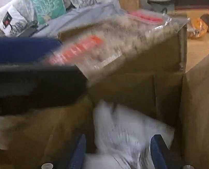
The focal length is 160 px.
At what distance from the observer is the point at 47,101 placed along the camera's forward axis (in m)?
0.063

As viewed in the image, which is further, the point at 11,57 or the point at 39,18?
the point at 39,18

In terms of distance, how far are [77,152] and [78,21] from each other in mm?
1221

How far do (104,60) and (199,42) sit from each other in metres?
0.418

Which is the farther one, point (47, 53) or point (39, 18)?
point (39, 18)

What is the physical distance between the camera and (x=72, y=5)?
1.561 meters

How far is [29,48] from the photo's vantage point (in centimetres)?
9.5

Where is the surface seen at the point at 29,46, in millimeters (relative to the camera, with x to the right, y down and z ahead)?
(-48, -25, 94)

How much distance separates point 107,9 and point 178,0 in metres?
1.086

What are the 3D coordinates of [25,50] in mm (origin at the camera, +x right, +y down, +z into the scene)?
(-51, -23, 94)

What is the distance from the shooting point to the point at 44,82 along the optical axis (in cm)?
5.8

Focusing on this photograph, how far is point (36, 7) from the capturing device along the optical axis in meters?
1.518

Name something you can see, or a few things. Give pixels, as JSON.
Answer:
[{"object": "white printed bag", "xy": [129, 154]}]

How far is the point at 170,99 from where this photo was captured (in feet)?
0.633

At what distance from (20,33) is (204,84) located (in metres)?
2.003

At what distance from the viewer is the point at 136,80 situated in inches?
7.45

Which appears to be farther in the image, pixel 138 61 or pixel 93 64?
pixel 138 61

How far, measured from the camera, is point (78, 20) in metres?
1.207
